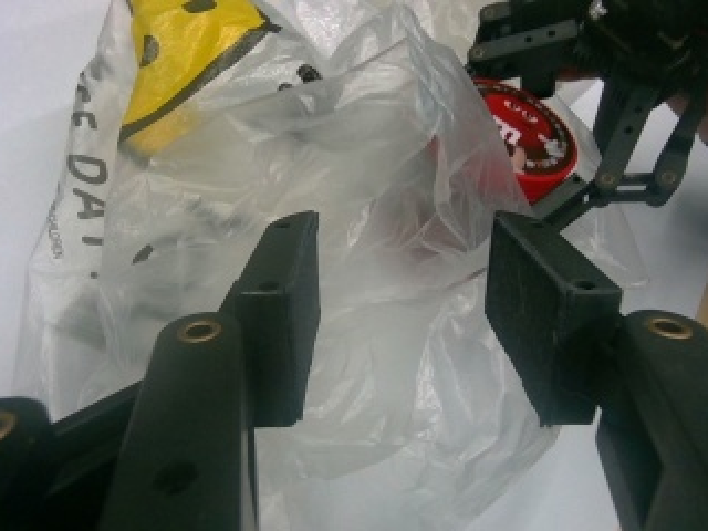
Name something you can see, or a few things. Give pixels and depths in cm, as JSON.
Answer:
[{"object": "tin", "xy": [532, 133], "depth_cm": 20.2}, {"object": "bag", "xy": [370, 189], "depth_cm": 16.6}]

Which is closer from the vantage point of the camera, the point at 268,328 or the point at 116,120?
the point at 268,328

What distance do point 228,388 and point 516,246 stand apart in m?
0.060

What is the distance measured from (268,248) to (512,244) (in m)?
0.049

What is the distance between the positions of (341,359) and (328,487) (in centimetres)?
4.1

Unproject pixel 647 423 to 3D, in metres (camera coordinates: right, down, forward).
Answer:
(0.039, 0.021, 0.061)

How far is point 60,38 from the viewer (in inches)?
11.81

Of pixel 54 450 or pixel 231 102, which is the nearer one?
pixel 54 450

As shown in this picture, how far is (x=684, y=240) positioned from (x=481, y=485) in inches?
12.14

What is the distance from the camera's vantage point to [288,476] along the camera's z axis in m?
0.142

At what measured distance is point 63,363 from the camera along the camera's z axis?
0.617 feet

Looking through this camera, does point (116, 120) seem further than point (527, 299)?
Yes

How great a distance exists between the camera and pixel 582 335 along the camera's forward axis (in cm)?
7.7

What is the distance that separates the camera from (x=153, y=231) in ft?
0.534

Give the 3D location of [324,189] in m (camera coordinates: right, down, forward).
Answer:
(-0.010, -0.026, 0.166)

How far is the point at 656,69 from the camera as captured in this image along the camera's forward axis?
19.0 cm

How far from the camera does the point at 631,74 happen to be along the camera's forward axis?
7.65 inches

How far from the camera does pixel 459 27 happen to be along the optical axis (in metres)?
0.337
